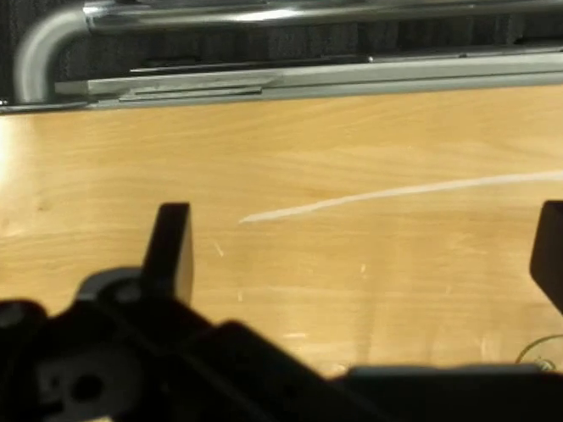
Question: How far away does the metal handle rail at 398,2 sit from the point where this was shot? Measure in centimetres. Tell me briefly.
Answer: Somewhere near 37.1 centimetres.

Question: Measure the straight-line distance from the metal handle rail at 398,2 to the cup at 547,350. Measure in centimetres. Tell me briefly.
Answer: Around 24.4 centimetres.

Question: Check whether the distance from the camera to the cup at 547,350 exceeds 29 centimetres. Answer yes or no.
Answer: Yes.

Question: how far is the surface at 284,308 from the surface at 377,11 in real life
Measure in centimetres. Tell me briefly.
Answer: About 19.2 centimetres apart.

